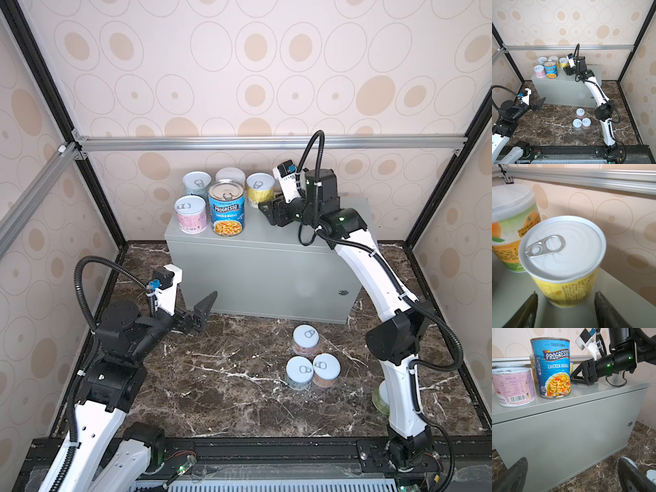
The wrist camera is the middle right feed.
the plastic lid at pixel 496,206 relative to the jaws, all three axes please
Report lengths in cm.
left by 5.9 / up by 8.0 / forward by 2.3
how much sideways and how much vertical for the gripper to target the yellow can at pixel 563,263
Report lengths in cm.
left by 0.1 / up by 4.6
